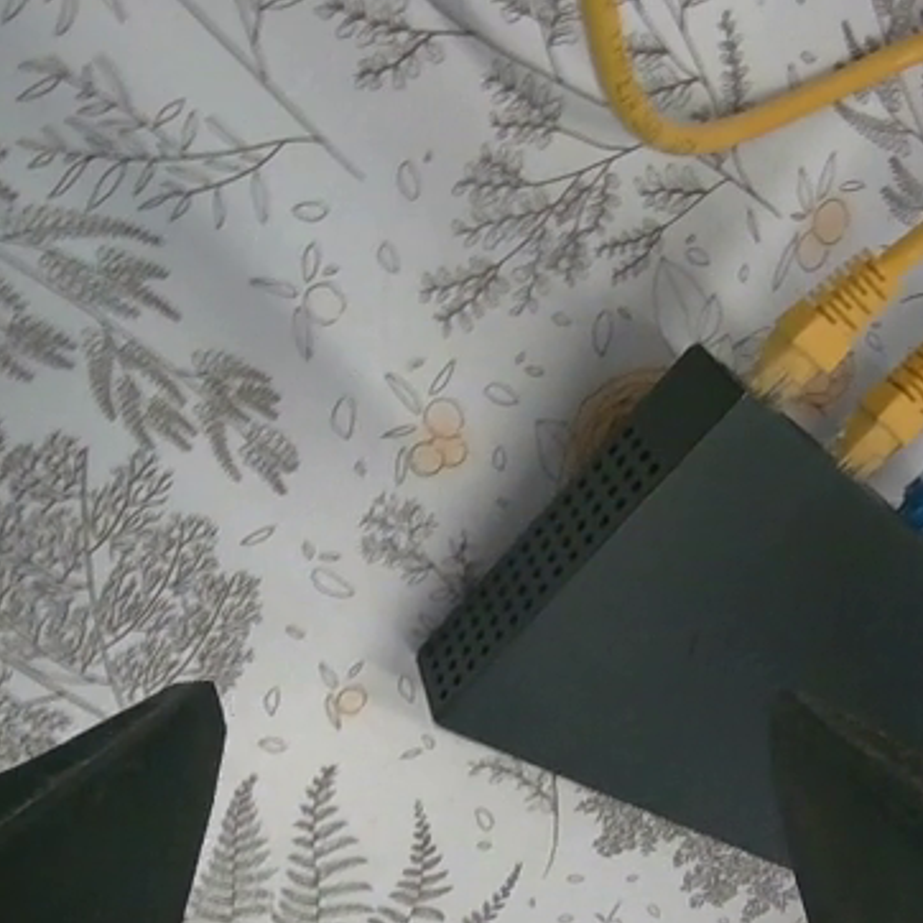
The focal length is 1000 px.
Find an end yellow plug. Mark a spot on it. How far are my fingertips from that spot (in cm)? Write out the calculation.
Where the fingertips would meet: at (490, 712), depth ≈ 14.9 cm
End yellow plug: at (817, 332), depth ≈ 21.6 cm
Forward = object depth - fingertip depth = 21.6 - 14.9 = 6.7 cm
Right of the fingertips ≈ 7.0 cm
Down from the fingertips ≈ -7.4 cm
Straight-line distance = √(forward² + right² + down²) = √(6.7² + 7.0² + (-7.4)²) = 12.2 cm
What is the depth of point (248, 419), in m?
0.206
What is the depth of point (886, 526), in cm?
23.3
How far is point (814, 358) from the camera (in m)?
0.219
